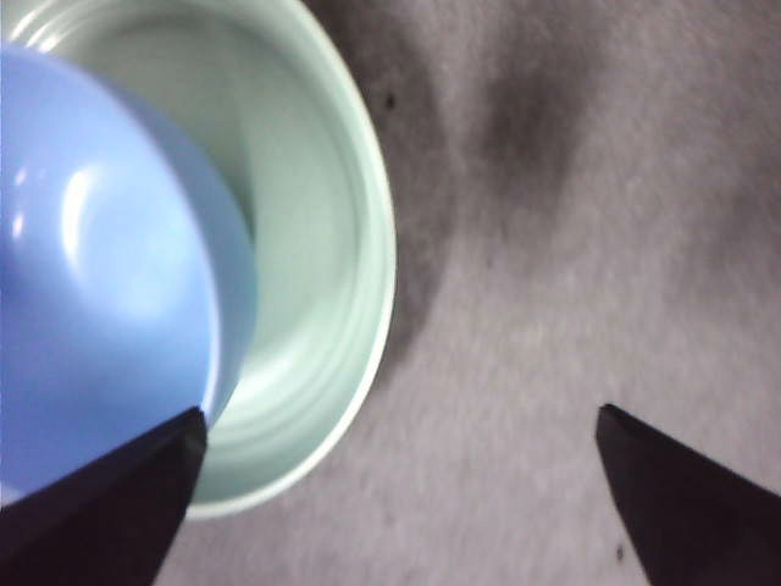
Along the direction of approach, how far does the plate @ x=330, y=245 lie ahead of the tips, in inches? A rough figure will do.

3 in.

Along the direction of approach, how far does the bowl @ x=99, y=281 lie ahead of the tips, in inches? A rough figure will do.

4 in.

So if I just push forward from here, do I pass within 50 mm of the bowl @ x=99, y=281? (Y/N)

N.

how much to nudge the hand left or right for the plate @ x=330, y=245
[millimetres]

Left by 25 mm.

